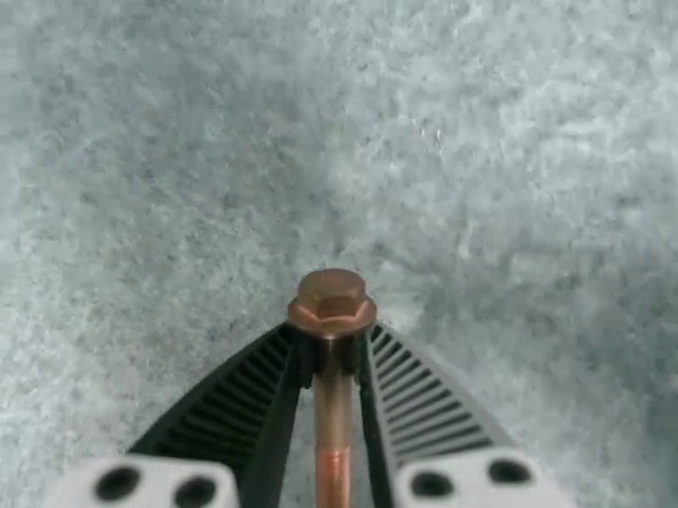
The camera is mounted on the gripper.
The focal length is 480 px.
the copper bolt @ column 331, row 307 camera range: 11.8 cm
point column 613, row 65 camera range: 16.4 cm
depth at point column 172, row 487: 7.2 cm
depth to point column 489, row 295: 17.0 cm
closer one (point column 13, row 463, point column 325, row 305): point column 325, row 305
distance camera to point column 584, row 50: 16.4 cm
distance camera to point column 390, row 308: 17.3 cm
